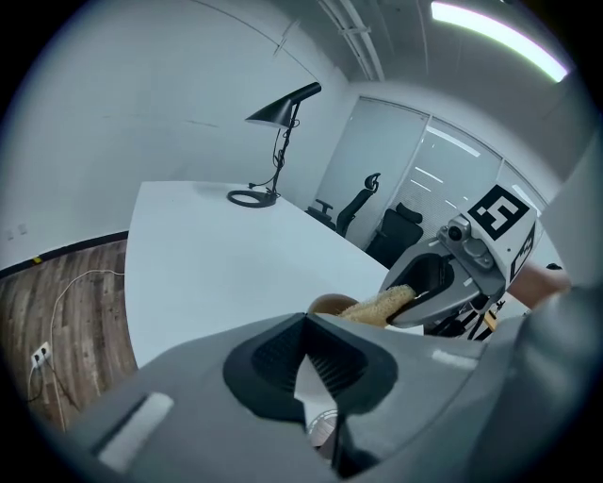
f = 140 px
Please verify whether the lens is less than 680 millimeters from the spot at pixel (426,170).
No

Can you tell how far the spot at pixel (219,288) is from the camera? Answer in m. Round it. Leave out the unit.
0.18

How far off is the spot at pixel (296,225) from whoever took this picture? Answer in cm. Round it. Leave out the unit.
47

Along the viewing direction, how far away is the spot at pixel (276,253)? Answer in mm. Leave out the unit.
305

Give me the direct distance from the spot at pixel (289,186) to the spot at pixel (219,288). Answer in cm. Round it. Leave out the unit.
191

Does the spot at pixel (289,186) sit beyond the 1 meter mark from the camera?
Yes

